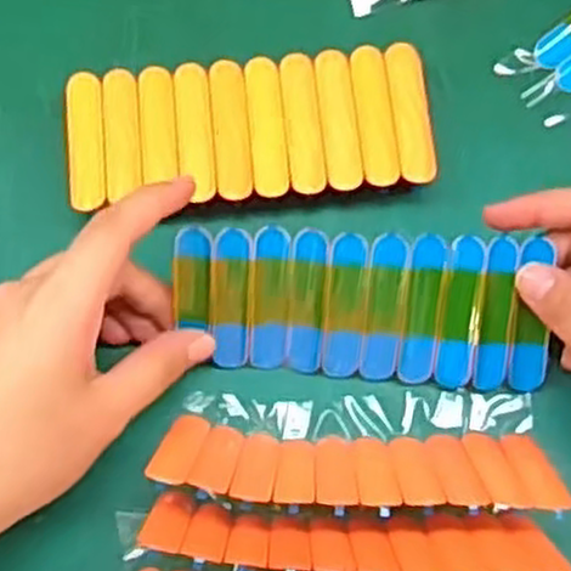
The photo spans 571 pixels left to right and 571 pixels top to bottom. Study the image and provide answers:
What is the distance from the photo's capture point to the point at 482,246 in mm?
374

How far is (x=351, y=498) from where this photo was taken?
1.096 ft

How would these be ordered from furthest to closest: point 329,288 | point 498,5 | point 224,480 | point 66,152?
1. point 498,5
2. point 66,152
3. point 329,288
4. point 224,480

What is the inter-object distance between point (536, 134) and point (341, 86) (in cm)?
9.1

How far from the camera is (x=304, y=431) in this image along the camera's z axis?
387 mm

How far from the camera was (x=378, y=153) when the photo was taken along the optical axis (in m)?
0.409

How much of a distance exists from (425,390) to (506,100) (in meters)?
0.142

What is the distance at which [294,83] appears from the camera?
1.382ft

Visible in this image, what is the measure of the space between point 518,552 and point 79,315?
18.1 cm

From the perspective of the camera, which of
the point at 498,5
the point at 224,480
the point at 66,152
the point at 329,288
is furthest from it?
the point at 498,5

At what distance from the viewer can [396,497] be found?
0.333 m

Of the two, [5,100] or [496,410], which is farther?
[5,100]

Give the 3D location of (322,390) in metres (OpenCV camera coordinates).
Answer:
(0.016, 0.045, 0.398)

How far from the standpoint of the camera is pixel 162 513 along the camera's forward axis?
0.354 meters

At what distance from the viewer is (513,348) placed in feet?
1.271

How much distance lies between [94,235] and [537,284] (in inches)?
6.78

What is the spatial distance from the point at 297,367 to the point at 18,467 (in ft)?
0.399

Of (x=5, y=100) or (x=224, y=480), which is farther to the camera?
(x=5, y=100)

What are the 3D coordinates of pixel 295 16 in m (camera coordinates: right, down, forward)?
(0.005, -0.124, 0.453)

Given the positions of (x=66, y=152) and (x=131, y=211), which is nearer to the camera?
(x=131, y=211)

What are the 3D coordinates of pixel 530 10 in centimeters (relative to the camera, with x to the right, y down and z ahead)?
(11.4, -12.7, 45.5)

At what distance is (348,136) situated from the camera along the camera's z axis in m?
0.413

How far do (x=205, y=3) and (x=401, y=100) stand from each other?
0.356 ft
